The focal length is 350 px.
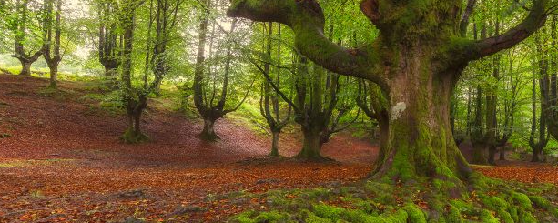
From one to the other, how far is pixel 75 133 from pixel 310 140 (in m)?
13.0

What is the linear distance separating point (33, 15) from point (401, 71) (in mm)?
14699

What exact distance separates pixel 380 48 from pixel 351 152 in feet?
67.4

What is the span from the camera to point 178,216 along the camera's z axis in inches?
174

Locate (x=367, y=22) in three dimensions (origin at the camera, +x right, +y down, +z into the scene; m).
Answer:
(3.23, -3.23, 12.46)

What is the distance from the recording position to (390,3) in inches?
266

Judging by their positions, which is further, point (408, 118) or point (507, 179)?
point (507, 179)

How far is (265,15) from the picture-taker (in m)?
7.99

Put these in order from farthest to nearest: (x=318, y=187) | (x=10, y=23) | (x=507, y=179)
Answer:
(x=10, y=23) > (x=507, y=179) > (x=318, y=187)

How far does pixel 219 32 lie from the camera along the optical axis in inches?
668

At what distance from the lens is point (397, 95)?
254 inches

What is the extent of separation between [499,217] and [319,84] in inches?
437

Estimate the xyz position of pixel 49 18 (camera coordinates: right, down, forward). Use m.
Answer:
(-14.56, -5.90, 23.73)

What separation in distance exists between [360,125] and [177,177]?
14410mm

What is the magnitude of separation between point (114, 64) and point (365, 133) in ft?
65.7

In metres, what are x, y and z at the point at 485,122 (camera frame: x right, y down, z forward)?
(12.92, 0.67, 20.58)

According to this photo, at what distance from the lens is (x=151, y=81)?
1925cm

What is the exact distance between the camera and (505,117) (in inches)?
866

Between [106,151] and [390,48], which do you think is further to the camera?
[106,151]

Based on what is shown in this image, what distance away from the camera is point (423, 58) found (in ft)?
21.2

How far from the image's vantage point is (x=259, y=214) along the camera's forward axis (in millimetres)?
4197

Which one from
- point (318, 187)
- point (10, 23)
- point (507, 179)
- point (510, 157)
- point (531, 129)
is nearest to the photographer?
point (318, 187)

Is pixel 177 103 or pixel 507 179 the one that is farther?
pixel 177 103
